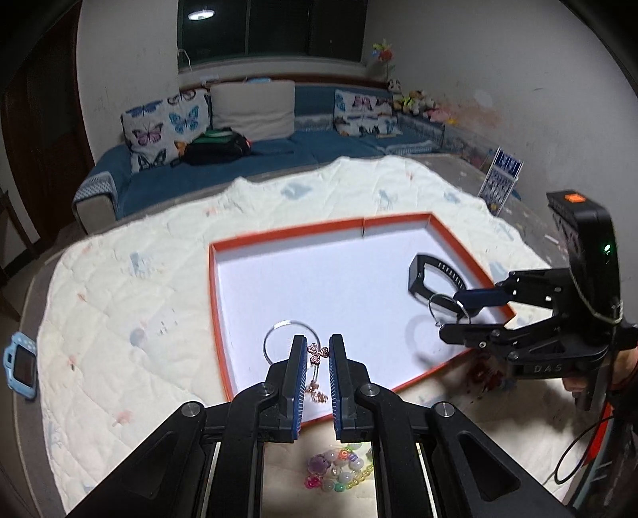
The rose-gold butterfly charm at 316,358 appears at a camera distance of twenty centimetres.
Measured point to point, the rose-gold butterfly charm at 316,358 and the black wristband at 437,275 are eighteen centimetres apart.
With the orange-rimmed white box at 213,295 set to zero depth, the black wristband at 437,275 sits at eight centimetres.
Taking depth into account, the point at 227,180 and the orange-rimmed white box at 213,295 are one hundred three centimetres apart.
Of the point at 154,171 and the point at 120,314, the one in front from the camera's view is the point at 120,314.
